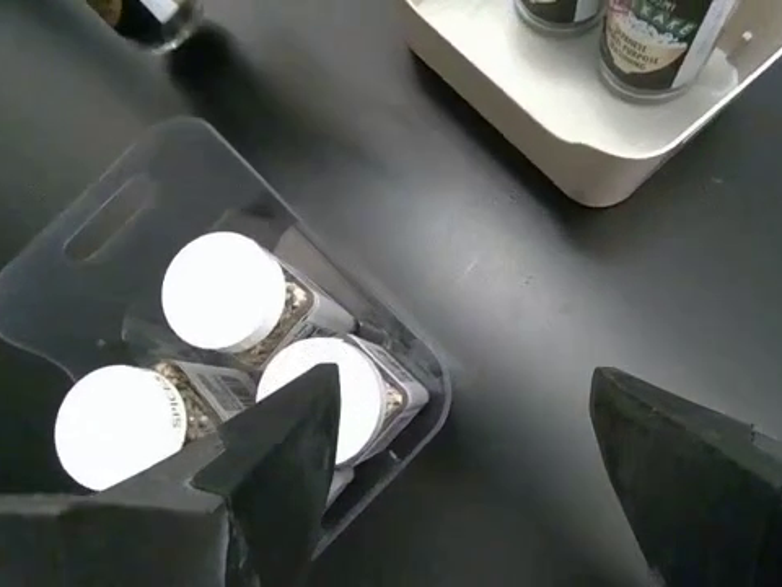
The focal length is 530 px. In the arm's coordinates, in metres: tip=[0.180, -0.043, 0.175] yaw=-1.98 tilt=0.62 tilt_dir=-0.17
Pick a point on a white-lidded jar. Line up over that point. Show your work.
White-lidded jar: pixel (243, 307)
Where the gripper would land: (497, 408)
Offset right in the image ~ -0.087 m
Offset up in the image ~ 0.033 m
Image right, in the arm's axes = (cos(yaw), sin(yaw)) = (cos(-1.98), sin(-1.98)) = (-0.398, -0.917)
Image up, in the arm's axes = (-sin(yaw), cos(yaw)) = (0.917, -0.398)
Move = offset right * image right + offset up * image up = -0.087 * (-0.398, -0.917) + 0.033 * (0.917, -0.398) = (0.065, 0.067) m
Target = tip + move = (0.180, -0.043) + (0.065, 0.067) = (0.245, 0.024) m
Length of the move = sqrt(0.065**2 + 0.067**2) = 0.093 m
Lined up already (within 0.02 m)? 0.093 >= 0.02, so no
